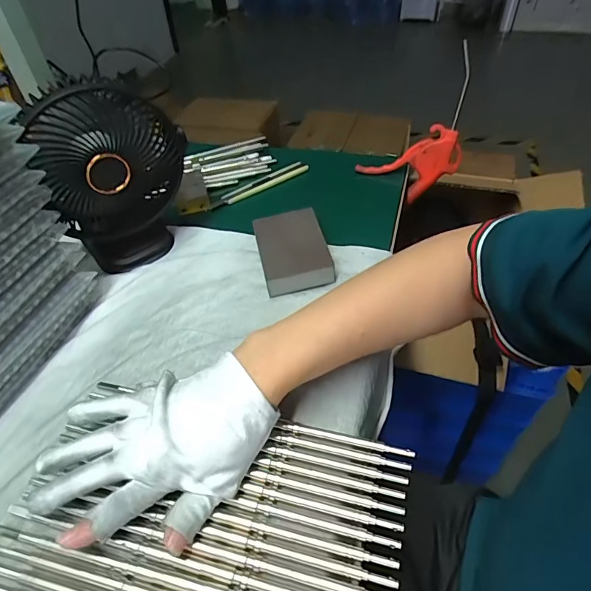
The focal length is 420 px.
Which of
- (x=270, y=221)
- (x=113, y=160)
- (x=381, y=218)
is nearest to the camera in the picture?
(x=113, y=160)

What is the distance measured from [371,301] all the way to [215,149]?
0.42 metres

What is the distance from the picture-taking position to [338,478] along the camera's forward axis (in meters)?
0.29

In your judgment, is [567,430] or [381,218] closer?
[567,430]

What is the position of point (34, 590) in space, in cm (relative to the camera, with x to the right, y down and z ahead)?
(-16.3, 18.4, 26.4)

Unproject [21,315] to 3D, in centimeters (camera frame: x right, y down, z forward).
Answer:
(-23.5, 1.7, 36.2)

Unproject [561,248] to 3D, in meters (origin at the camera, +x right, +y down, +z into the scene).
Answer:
(0.154, -0.027, 0.245)

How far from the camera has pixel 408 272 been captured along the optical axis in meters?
0.32

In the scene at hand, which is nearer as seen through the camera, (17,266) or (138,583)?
(138,583)

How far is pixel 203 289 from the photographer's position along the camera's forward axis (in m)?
0.44

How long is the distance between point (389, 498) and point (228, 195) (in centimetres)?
41.6

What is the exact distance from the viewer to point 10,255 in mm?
333

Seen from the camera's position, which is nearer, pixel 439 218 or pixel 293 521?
pixel 293 521

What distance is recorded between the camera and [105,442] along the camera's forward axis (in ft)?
0.98

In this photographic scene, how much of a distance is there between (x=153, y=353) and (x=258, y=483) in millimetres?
161

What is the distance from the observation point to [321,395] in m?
0.34

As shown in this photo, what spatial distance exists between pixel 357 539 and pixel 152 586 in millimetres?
129

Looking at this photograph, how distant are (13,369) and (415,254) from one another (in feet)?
1.17

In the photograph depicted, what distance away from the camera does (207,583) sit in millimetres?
256

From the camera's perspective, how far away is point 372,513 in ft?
0.90

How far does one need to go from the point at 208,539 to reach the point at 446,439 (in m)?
0.70

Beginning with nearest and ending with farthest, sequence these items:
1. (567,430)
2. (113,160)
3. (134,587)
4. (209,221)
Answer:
(567,430), (134,587), (113,160), (209,221)

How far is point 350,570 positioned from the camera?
25.4cm
